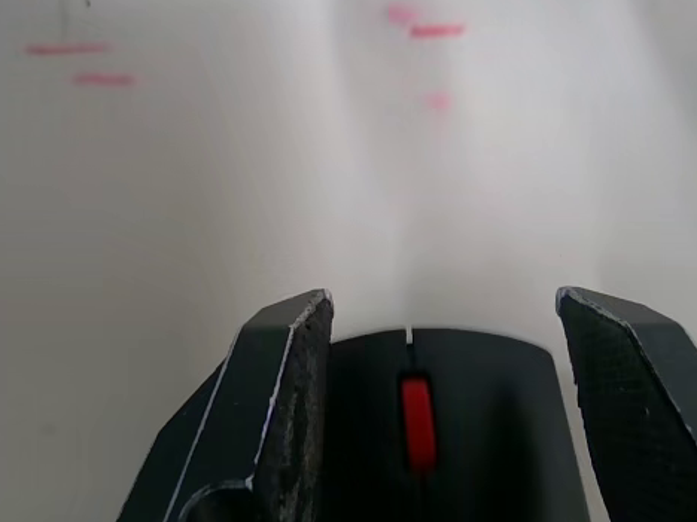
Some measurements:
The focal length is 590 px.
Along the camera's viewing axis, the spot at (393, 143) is 14.1 centimeters out.
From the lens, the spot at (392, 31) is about 15.3 centimeters away.
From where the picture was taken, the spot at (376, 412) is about 9.6 centimeters away.
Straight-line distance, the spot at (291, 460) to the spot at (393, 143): 9.1 centimeters.
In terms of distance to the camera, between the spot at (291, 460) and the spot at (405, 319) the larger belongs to the spot at (405, 319).
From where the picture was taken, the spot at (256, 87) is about 14.8 centimeters away.
